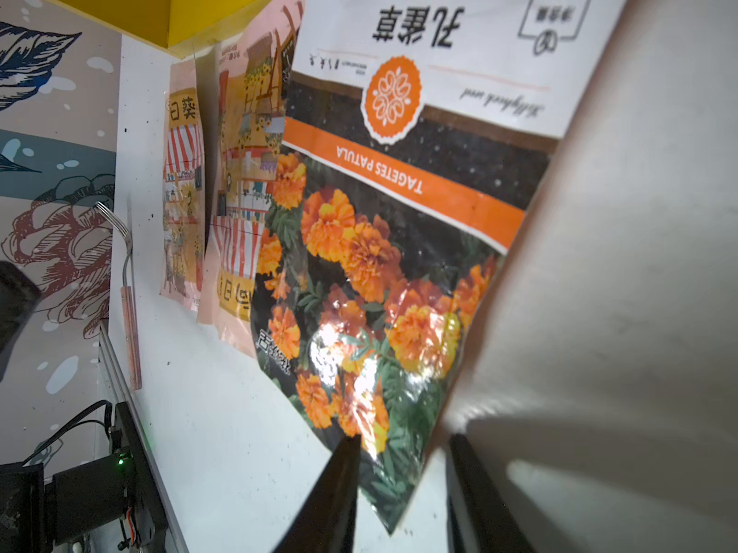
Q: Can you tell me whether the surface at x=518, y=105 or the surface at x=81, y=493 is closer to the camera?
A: surface at x=518, y=105
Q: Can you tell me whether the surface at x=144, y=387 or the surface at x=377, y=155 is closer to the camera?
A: surface at x=377, y=155
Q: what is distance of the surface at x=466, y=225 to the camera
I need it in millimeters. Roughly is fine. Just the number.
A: 86
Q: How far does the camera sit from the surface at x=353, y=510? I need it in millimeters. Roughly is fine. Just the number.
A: 88
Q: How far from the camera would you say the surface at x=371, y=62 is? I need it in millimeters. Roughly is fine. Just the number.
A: 105
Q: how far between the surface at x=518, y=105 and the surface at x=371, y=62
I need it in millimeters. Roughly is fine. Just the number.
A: 55
